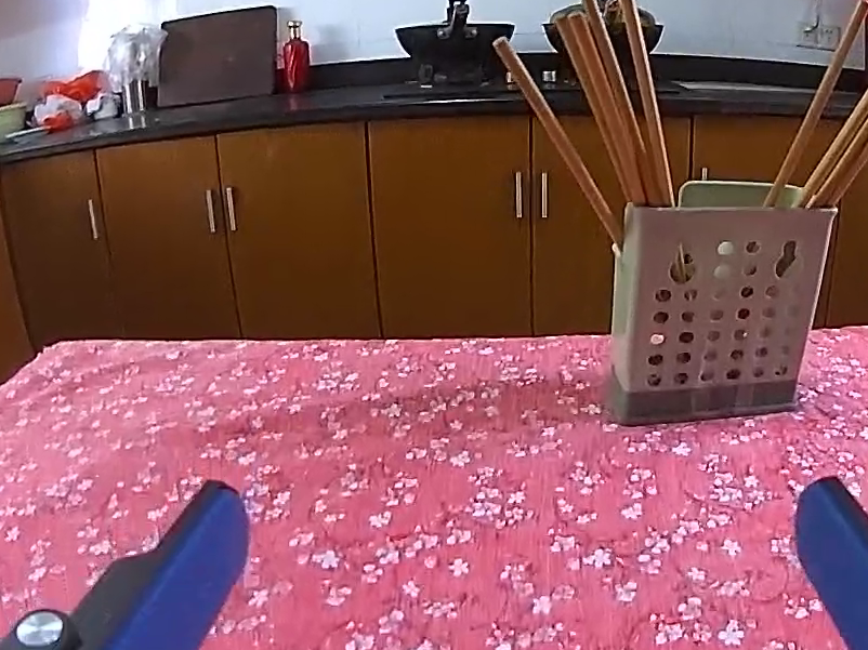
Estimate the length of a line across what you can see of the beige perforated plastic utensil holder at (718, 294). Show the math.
True span: about 15.6 cm
Opposite edges: (714, 416), (728, 182)
Span in the image = sqrt((728 - 714)^2 + (416 - 182)^2) = 234 px
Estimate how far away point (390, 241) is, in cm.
157.4
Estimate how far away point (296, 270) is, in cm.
159.0
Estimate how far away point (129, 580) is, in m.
0.077
